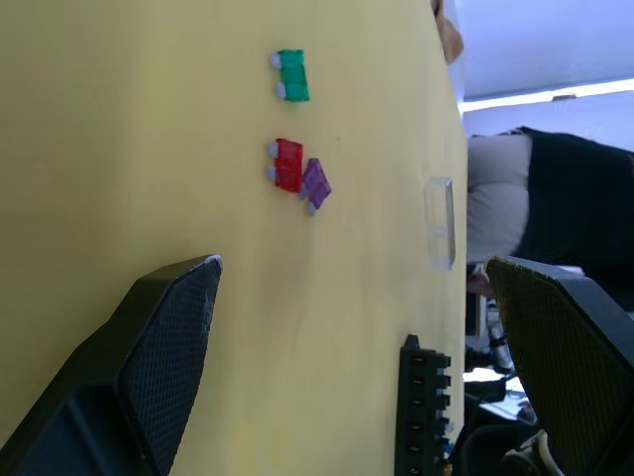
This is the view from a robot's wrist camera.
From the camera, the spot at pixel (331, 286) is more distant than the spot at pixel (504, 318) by 9.4 cm.
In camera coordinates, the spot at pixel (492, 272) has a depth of 10.2 cm.
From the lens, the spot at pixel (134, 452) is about 6.1 cm away.
